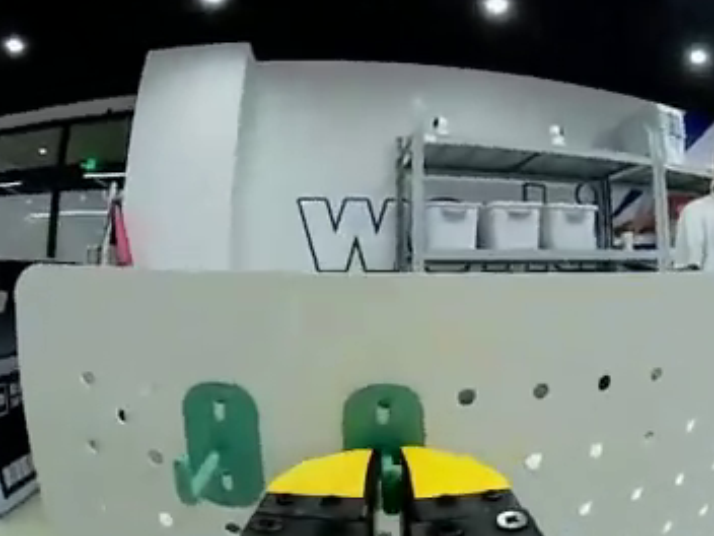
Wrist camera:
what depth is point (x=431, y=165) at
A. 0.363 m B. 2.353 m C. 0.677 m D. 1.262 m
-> B.
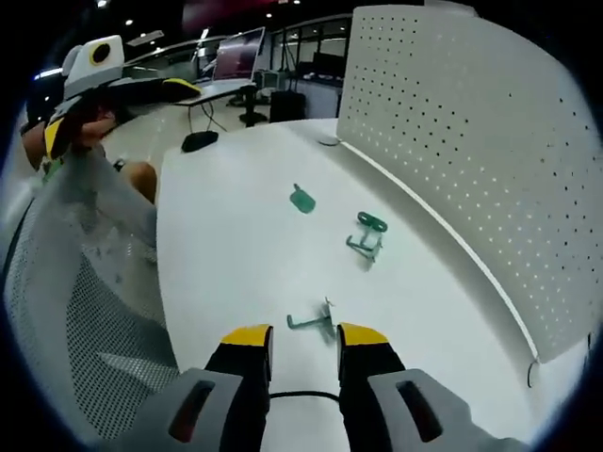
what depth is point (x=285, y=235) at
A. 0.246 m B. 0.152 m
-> A.
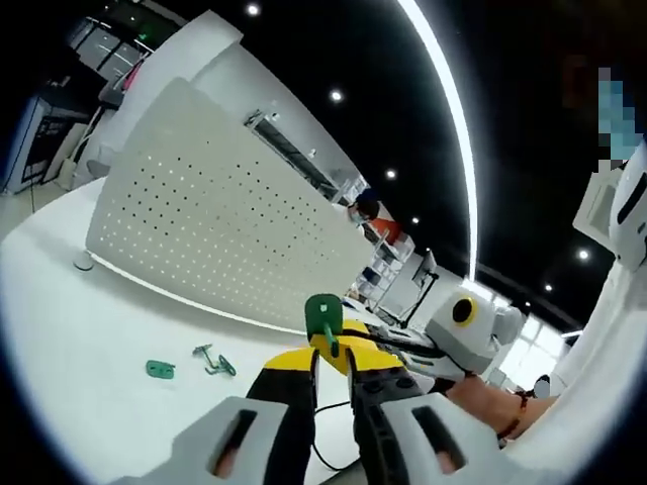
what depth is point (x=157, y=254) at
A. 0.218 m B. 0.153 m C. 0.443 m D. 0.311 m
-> D.
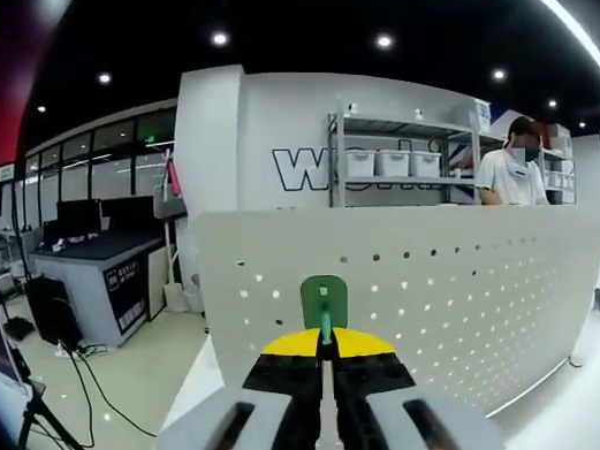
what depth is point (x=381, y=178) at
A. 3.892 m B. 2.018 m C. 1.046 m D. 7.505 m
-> B.
